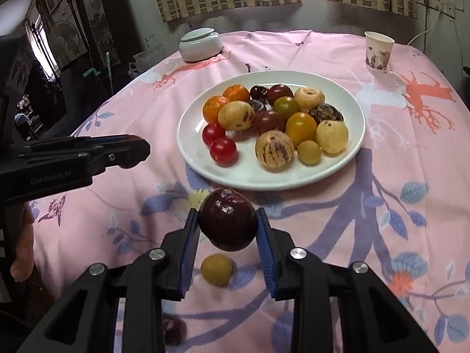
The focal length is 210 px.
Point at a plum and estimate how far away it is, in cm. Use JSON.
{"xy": [228, 221], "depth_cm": 10.5}
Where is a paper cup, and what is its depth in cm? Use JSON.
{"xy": [379, 45], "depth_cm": 30.0}
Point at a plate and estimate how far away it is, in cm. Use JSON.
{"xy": [247, 174], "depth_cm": 23.7}
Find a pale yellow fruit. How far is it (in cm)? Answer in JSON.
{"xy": [332, 133], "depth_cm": 20.6}
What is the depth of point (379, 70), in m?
0.344
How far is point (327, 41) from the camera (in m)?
0.505
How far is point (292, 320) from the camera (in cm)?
12.7
